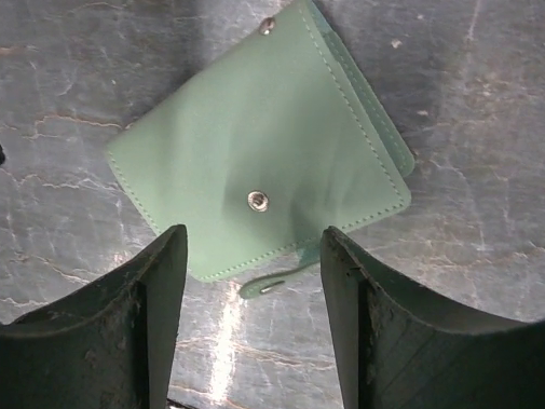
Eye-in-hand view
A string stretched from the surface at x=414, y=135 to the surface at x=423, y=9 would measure 1.7 inches.
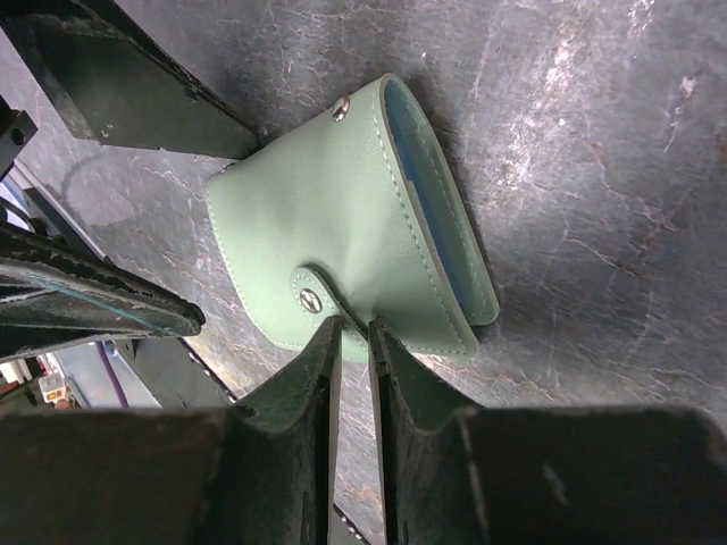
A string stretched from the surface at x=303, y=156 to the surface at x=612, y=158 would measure 3.2 inches.
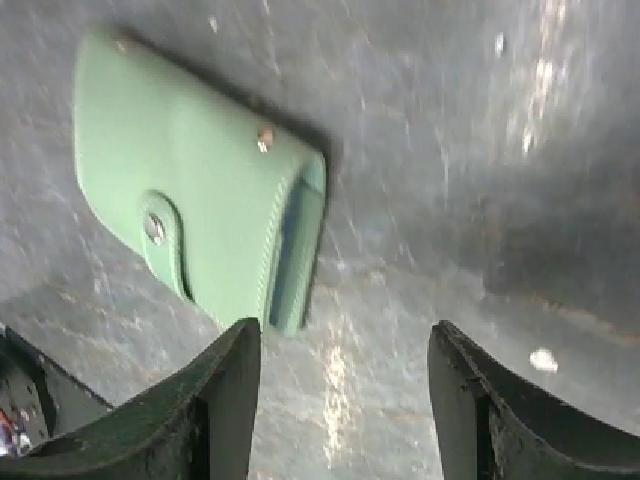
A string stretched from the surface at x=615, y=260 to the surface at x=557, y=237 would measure 0.5 inches.
